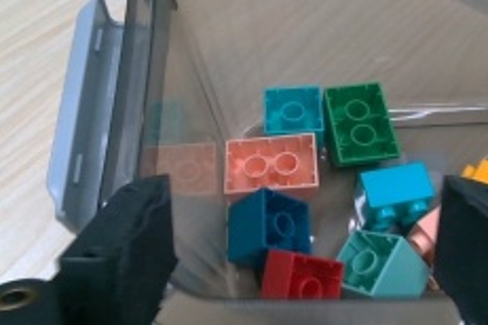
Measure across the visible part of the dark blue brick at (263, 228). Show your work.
Actual size ≈ 4.2 cm
Endpoints: (229, 228), (309, 228)
Apparent size = 309 − 229 = 80 px
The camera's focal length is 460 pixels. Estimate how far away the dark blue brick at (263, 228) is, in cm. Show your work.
Distance from the camera = focal length × actual size ÷ apparent size = 460 × 4.2 ÷ 80 = 24.1 cm
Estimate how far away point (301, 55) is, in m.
0.304
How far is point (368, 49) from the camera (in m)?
0.303
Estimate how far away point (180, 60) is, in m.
0.180
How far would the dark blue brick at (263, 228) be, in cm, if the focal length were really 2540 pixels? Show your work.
Distance from the camera = focal length × actual size ÷ apparent size = 2540 × 4.2 ÷ 80 = 133.3 cm
